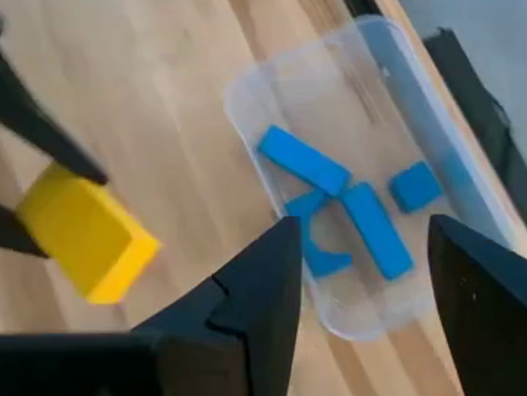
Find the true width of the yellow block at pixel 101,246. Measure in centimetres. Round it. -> 3 centimetres
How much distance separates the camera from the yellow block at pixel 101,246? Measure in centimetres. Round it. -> 17 centimetres
